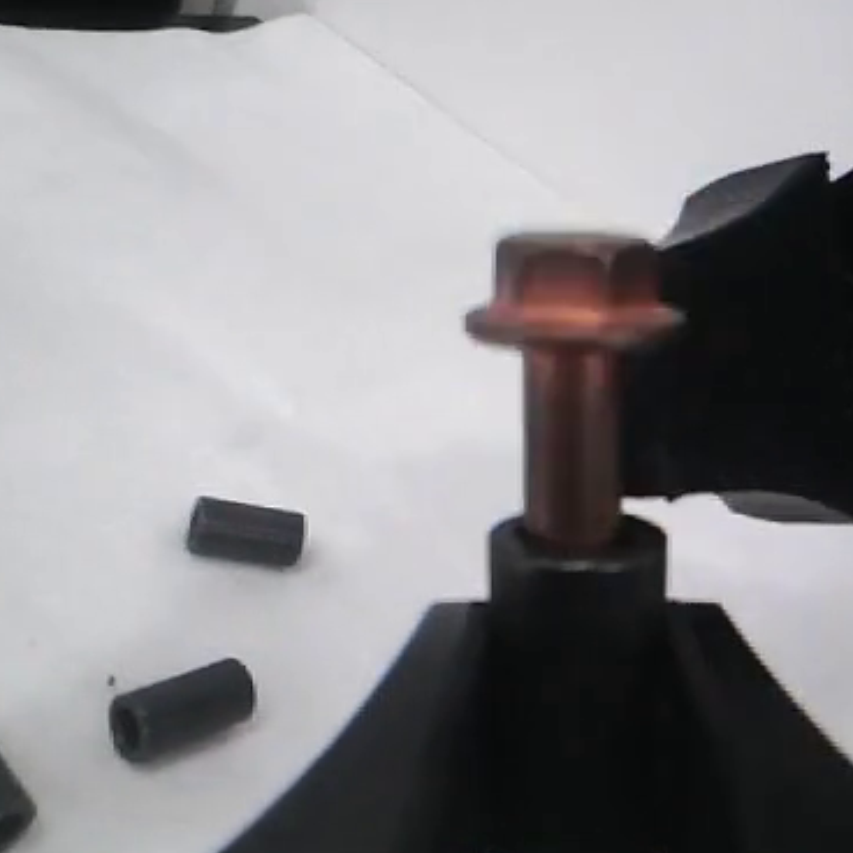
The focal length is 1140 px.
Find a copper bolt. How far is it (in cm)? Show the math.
Position in the image: (573, 302)
Edges: (526, 476), (598, 234)
Span in the image = sqrt((598 - 526)**2 + (476 - 234)**2) = 252 px
Real span ~ 2.4 cm
Depth = focal length * real span / span in the image = 1140 * 2.4 / 252 = 10.9 cm
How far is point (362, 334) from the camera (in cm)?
50.3
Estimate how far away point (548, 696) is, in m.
0.104
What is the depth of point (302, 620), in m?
0.351
